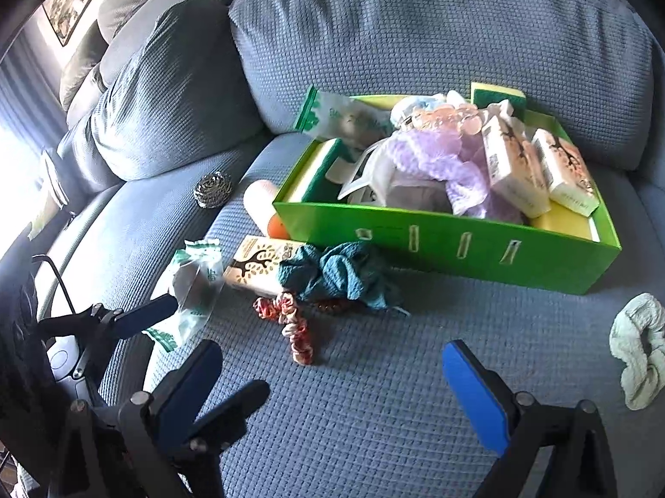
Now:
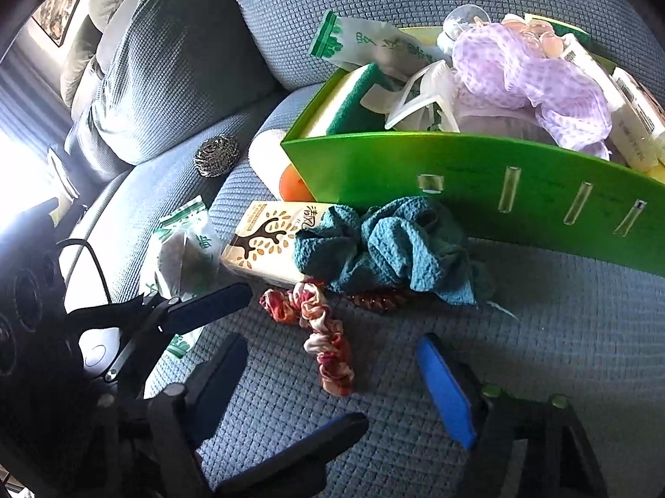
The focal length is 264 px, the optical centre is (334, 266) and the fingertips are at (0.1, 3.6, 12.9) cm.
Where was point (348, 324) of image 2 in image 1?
[310, 321]
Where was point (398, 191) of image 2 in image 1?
[346, 236]
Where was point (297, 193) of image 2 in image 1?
[279, 232]
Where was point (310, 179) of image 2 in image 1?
[289, 225]
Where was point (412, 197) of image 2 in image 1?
[352, 242]
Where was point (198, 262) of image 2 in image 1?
[204, 290]
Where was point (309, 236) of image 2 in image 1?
[287, 264]
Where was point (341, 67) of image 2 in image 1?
[316, 139]
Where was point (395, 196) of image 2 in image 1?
[342, 241]
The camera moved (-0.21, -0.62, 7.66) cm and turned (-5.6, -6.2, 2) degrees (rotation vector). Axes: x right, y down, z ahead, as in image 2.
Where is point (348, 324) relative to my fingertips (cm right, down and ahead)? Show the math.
Same point in image 1: (310, 321)
Lens distortion: small
Corrected for the turn = (310, 321) rotated by (5.6, 6.2, -2) degrees = (340, 295)
Shift in y = 295 - 324 = -29 px
Pixels from centre = 295 - 266 = 29 px
Depth = (focal length * move down - pixels from centre * move ahead) / shift = (264 * (-0.62) - 29 * 7.66) / (-29) = (-163.68 - 222.14) / (-29) = -385.82 / (-29) = 13.3 cm
Right of the camera = (x - centre x) * depth / focal length = (348 - 334) * 13.3 / 264 = 0.7 cm
Down from the camera = (y - centre y) * depth / focal length = (324 - 266) * 13.3 / 264 = 2.9 cm
From the fingertips = (right, down, depth) - fingertips = (0.7, 2.9, 13.3) - (0.1, 3.6, 12.9) = (0.6, -0.7, 0.4) cm
Between the fingers? maybe
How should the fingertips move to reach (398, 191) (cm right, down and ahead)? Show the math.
Same point in image 1: (346, 236)
Lens distortion: too large to triangulate
Depth ~ 12.4 cm
Right of the camera ~ 3.2 cm
Down from the camera ~ -3.7 cm
From the fingertips = (right, down, depth) - fingertips = (3.2, -3.7, 12.4) - (0.1, 3.6, 12.9) = (3.1, -7.3, -0.5) cm
Between the fingers? no
